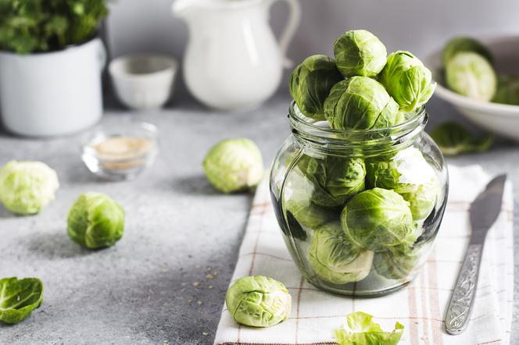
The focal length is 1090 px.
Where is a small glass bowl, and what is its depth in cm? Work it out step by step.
Location: (120, 150)
Endpoints: (81, 158), (157, 140)
Apparent span = sqrt((157 - 81)**2 + (158 - 140)**2) = 78 px
True span ~ 6.5 cm
Distance from the camera = focal length * true span / apparent span = 1090 * 6.5 / 78 = 90.8 cm
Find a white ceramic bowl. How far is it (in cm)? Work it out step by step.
Location: (143, 80)
Endpoints: (112, 80), (173, 80)
Apparent span = 173 - 112 = 61 px
True span ~ 5.9 cm
Distance from the camera = focal length * true span / apparent span = 1090 * 5.9 / 61 = 105.4 cm
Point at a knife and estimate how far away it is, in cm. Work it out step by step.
Location: (473, 254)
Endpoints: (452, 334), (499, 175)
Apparent span = sqrt((499 - 452)**2 + (334 - 175)**2) = 166 px
True span ~ 11.1 cm
Distance from the camera = focal length * true span / apparent span = 1090 * 11.1 / 166 = 72.9 cm
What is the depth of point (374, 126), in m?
0.65
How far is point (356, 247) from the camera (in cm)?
66.6
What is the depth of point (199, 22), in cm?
99.3
